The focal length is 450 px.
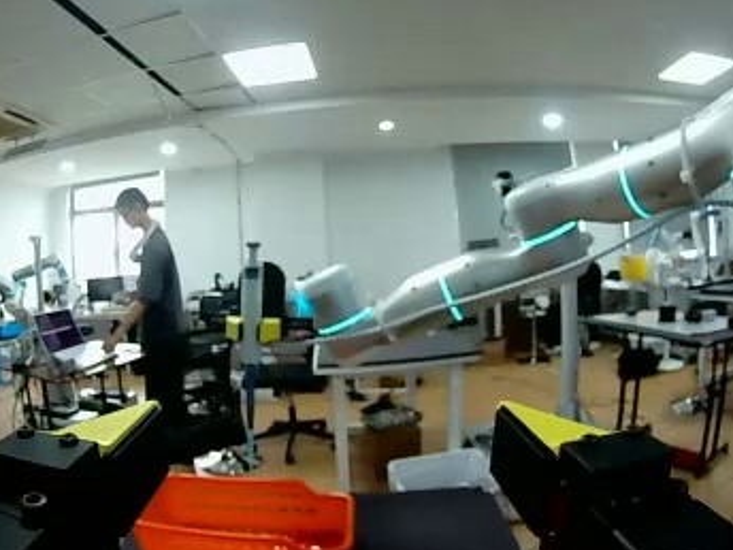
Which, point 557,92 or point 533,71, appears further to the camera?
point 557,92

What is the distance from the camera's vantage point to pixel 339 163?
534.2 centimetres

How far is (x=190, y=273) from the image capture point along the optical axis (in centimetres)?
525.6

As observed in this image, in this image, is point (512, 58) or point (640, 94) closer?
point (512, 58)

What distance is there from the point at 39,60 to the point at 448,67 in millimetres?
3070

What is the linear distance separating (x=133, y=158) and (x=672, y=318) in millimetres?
5261

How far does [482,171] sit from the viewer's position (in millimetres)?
5442

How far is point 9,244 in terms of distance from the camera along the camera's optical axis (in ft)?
14.193

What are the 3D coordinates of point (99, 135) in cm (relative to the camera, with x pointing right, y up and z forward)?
(-257.2, 133.0, 367.4)

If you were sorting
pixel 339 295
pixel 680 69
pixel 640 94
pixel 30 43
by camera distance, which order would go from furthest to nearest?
pixel 640 94 > pixel 680 69 > pixel 30 43 > pixel 339 295

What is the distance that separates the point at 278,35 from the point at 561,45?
6.866ft

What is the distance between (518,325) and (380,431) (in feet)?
10.145

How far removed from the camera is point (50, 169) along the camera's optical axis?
431.8cm

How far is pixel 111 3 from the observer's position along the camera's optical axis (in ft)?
5.975

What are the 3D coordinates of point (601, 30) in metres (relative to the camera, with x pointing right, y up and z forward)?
(1.740, 1.696, 2.587)

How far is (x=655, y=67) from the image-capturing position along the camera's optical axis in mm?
3126

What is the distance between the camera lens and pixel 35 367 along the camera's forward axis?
164.3 cm

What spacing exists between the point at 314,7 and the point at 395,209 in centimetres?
322.0

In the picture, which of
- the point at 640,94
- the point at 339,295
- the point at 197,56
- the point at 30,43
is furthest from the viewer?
the point at 640,94

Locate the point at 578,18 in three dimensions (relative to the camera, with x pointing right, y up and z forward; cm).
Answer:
(147.4, 168.0, 244.8)

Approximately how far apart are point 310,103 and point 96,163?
2.757 meters

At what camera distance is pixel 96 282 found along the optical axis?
17.239ft
